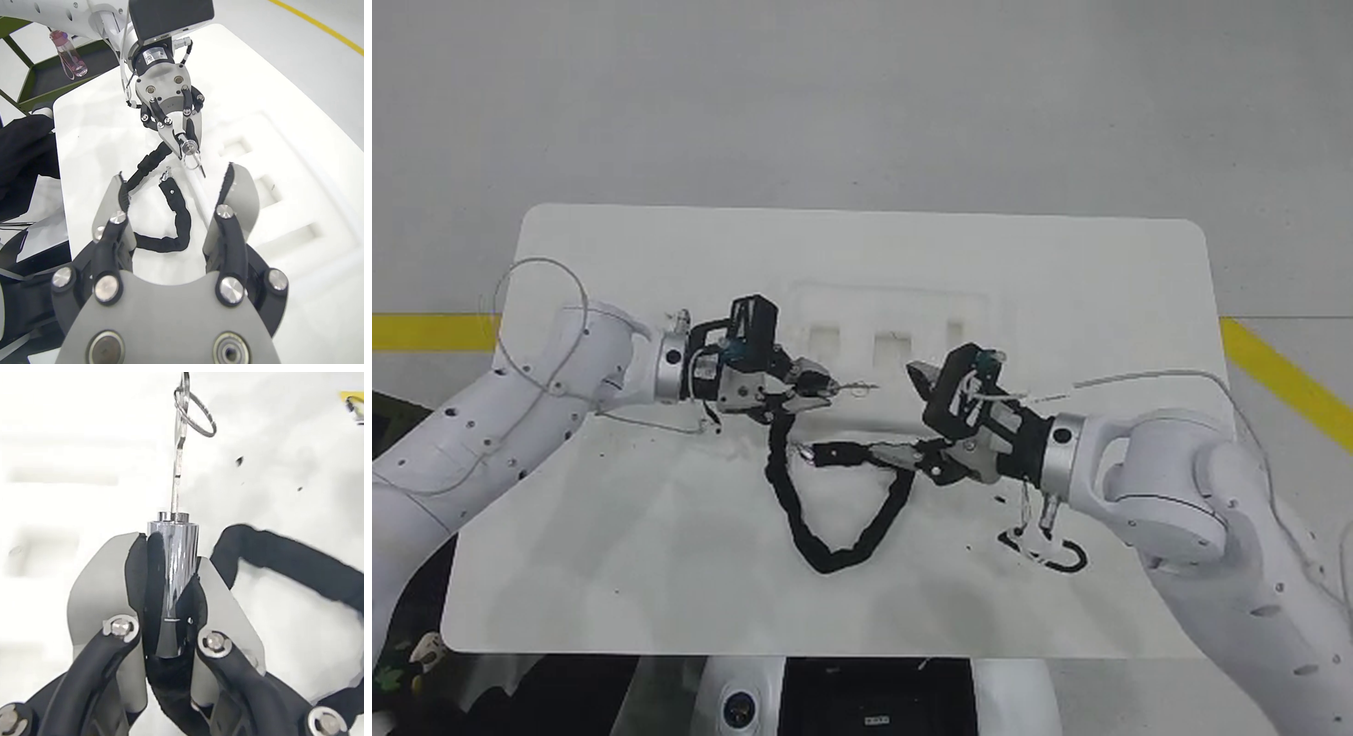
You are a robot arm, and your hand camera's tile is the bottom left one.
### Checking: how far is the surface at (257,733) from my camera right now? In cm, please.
6.5

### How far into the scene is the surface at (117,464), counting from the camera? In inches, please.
11.4

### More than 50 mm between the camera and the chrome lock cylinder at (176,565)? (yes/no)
yes

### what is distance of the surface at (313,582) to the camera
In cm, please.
26.6

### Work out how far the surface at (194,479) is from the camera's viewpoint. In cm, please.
33.7

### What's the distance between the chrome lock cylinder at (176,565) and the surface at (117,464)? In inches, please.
8.3

